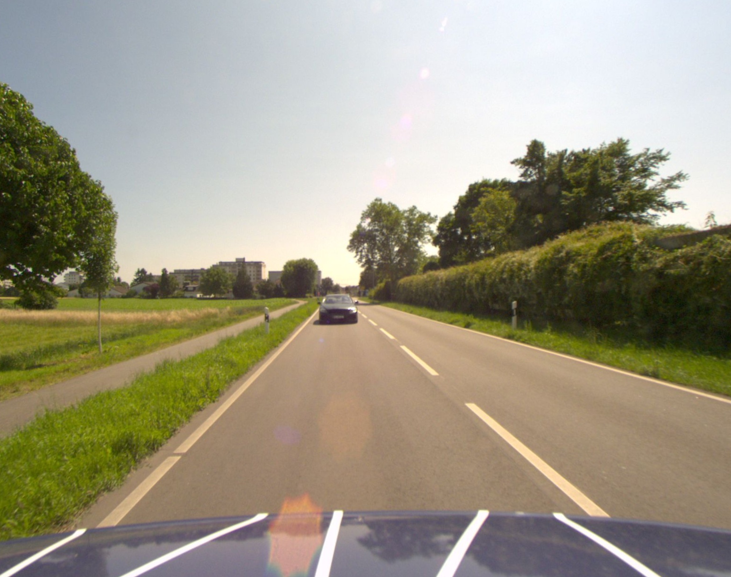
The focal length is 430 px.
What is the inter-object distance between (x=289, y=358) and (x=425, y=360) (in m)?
3.40

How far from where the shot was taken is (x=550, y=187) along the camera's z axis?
2714 cm

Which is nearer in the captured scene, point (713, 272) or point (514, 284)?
point (713, 272)

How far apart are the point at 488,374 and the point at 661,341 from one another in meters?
5.14

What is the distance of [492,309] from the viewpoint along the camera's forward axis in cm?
2228

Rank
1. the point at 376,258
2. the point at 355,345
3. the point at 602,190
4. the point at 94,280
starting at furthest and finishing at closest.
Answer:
the point at 376,258
the point at 602,190
the point at 94,280
the point at 355,345

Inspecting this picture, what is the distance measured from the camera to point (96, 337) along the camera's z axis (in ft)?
67.2

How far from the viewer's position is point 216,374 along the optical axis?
782cm

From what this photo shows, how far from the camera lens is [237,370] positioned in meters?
8.34

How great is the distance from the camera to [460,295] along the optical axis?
2648cm

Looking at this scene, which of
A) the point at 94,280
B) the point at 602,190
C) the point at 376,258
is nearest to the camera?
the point at 94,280

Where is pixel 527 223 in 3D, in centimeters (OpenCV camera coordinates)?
(923, -376, 2558)

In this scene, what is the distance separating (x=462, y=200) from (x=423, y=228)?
17816 mm

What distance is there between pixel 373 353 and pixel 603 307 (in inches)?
268

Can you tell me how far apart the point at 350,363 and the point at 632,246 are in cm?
794

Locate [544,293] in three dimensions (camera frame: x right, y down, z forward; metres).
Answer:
(6.07, 0.20, 15.16)

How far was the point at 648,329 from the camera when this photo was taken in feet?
34.9

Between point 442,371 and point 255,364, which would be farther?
point 255,364

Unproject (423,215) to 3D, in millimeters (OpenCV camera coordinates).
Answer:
(7713, -9911, 60119)

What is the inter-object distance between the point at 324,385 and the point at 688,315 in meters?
7.67

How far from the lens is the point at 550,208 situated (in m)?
26.5

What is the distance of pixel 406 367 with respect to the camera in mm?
9207

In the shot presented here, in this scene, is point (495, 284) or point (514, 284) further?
point (495, 284)
